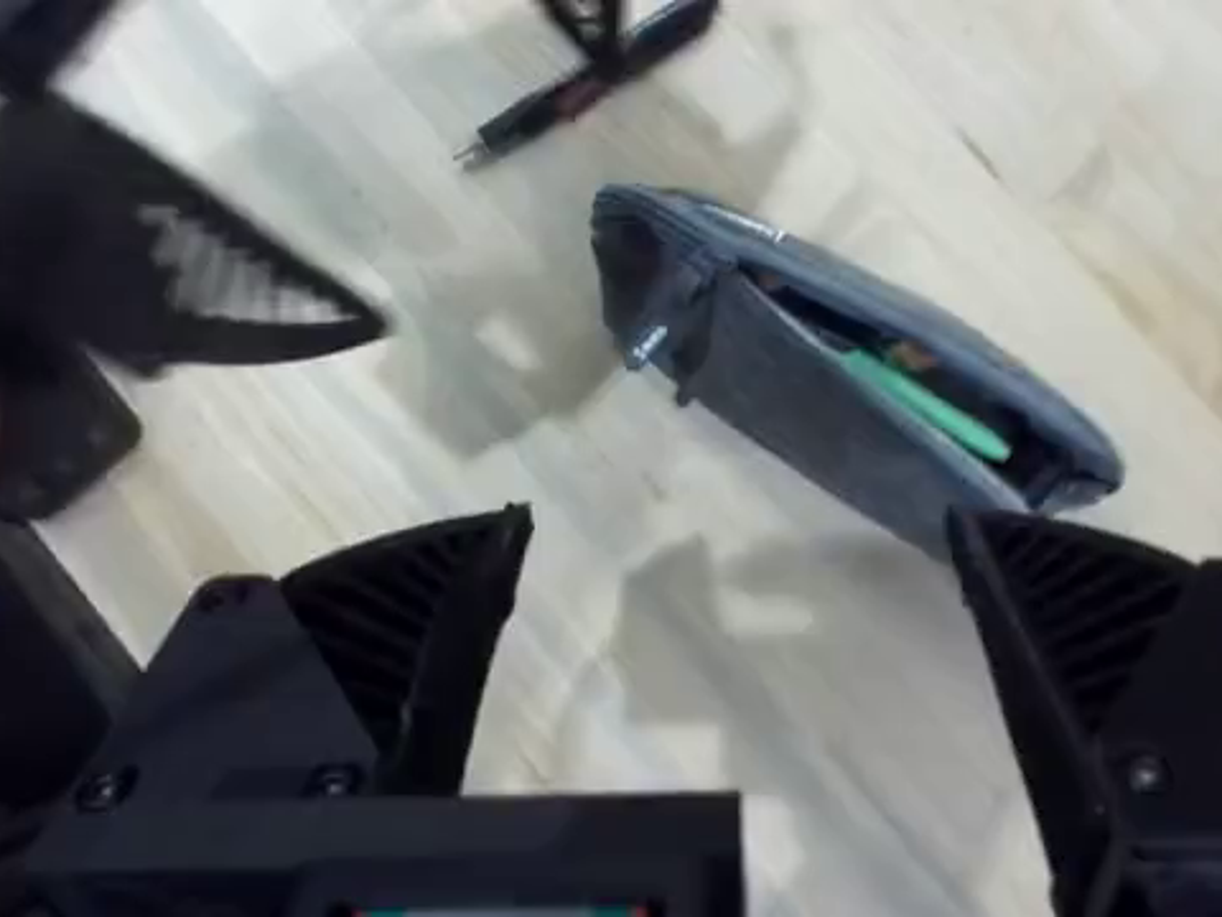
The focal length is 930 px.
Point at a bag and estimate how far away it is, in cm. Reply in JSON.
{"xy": [815, 355], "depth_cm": 33.6}
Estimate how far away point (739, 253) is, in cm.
33.4
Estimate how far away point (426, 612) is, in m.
0.15
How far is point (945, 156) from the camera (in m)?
0.43
